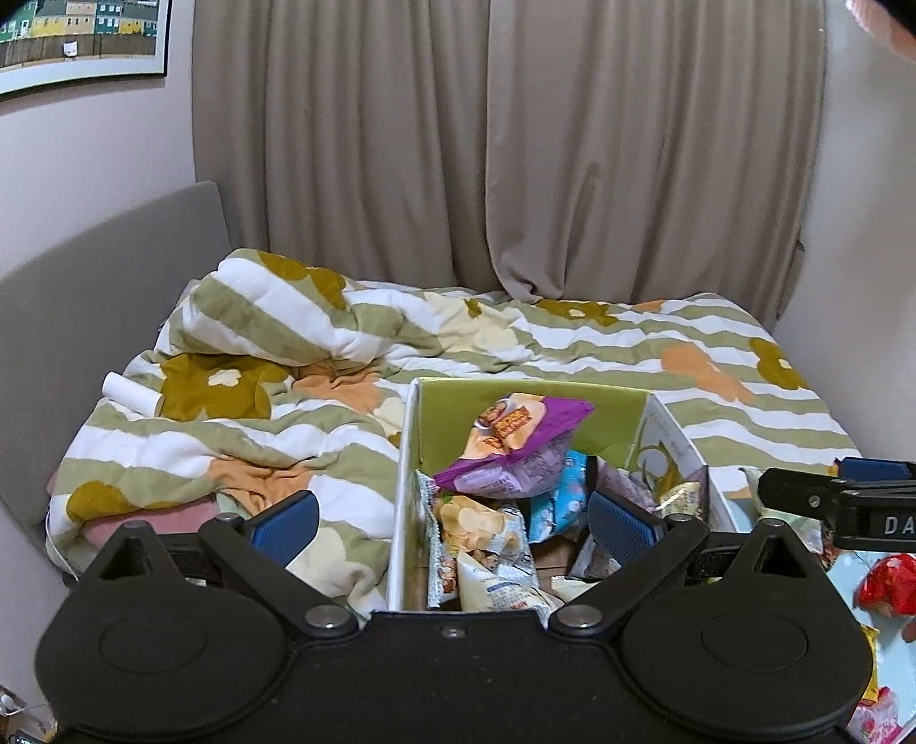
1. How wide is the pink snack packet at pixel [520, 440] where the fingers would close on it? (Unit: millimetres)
83
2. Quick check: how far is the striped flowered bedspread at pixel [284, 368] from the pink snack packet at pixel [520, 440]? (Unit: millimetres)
675
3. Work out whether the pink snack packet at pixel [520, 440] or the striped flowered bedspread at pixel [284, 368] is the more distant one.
striped flowered bedspread
